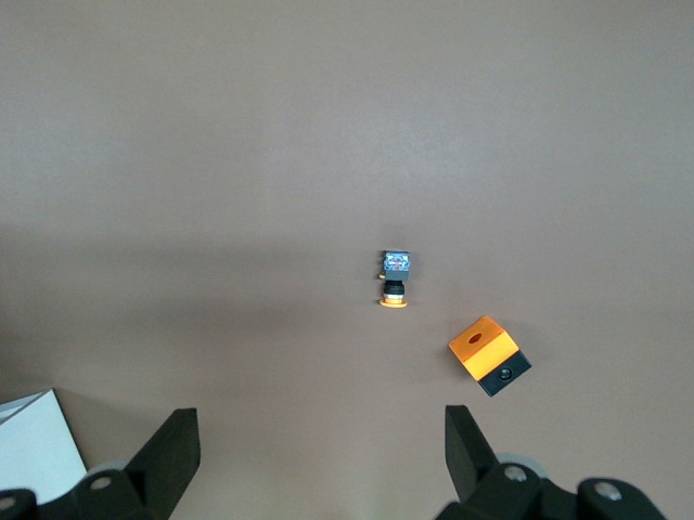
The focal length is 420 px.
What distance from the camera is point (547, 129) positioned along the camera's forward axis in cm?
57.5

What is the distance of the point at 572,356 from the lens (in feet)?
2.079

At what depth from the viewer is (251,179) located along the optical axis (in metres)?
0.573

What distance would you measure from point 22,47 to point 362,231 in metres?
0.499

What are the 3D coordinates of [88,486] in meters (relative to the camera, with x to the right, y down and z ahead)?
(-0.063, 0.054, 0.100)

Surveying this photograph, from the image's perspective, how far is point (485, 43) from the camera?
0.552 m

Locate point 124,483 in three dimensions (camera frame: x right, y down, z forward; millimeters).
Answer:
(-57, 56, 105)

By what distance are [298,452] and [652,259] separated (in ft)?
1.981

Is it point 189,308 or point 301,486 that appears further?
point 301,486

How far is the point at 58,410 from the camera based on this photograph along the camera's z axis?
60.5 centimetres

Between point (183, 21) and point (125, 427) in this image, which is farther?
point (125, 427)

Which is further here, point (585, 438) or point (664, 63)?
point (585, 438)

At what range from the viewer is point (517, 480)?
0.102 m

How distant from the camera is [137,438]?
0.631 m

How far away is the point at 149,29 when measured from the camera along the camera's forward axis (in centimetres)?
53.5

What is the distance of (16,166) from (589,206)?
0.792 m

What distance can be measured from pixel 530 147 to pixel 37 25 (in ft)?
2.182
